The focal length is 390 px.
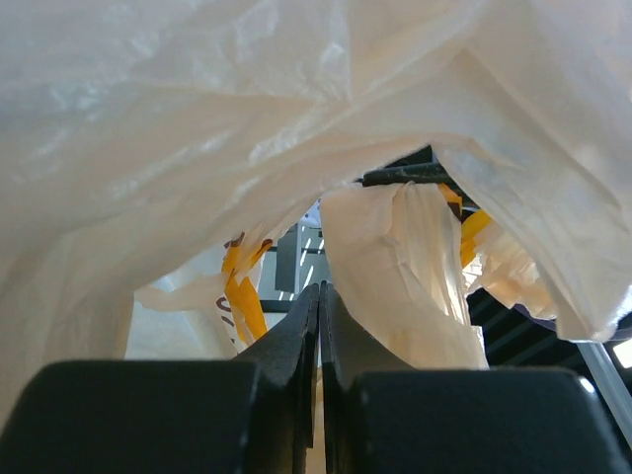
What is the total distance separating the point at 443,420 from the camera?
31mm

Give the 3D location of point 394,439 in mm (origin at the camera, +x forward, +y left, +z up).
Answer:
(30, -6, -16)

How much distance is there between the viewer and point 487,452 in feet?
0.097

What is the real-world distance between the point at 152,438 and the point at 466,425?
2.5cm

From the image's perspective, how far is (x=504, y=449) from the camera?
0.030 m

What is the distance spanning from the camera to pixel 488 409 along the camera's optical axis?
0.102ft

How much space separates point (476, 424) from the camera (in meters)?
0.030

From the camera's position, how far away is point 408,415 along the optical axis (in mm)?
31

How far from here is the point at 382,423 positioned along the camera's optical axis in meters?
0.031

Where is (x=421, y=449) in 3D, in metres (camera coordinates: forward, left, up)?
(0.030, -0.008, -0.016)

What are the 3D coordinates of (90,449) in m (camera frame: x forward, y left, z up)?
(0.030, 0.018, -0.017)

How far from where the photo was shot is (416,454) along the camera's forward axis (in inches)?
1.17

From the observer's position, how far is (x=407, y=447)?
3.0cm

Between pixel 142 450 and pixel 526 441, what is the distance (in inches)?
1.18
